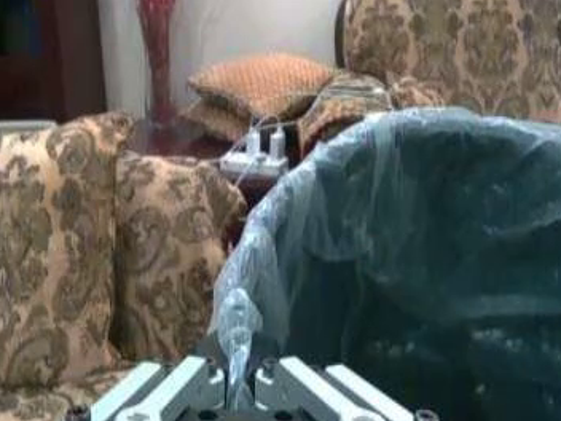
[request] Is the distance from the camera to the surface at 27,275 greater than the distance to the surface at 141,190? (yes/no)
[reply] No
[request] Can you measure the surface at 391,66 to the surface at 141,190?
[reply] 1.22 meters
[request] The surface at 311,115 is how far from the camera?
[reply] 1.58 meters
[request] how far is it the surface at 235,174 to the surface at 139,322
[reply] 0.69 meters
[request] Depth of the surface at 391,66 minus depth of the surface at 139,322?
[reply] 0.98 meters
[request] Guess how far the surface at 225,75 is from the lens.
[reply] 1.91 meters
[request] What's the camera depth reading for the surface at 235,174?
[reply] 1.62 meters
